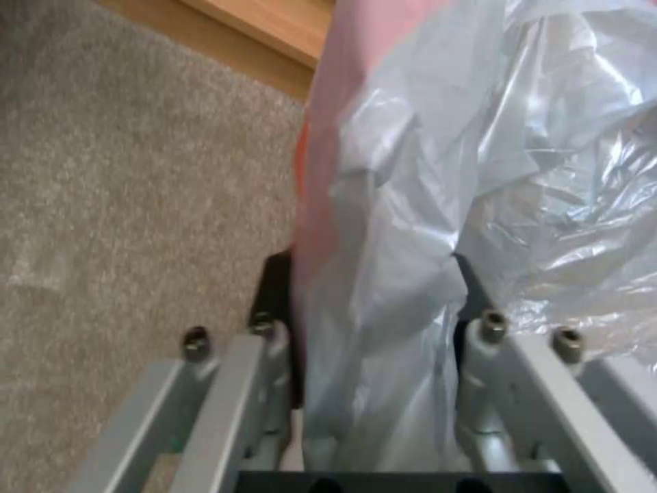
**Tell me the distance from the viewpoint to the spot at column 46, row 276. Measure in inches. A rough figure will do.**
Close to 11 inches.

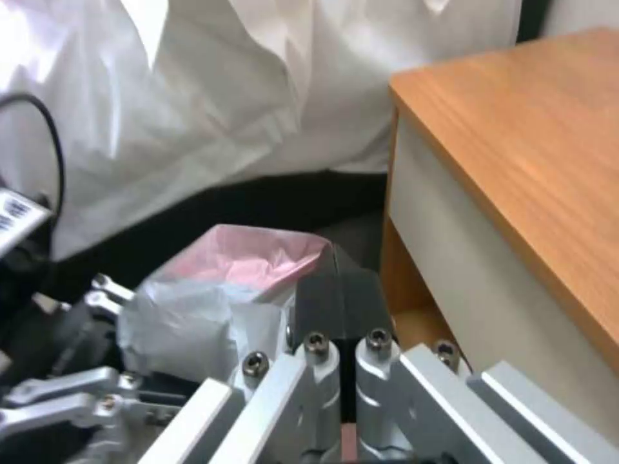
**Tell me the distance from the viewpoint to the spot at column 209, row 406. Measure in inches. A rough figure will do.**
Close to 3 inches.

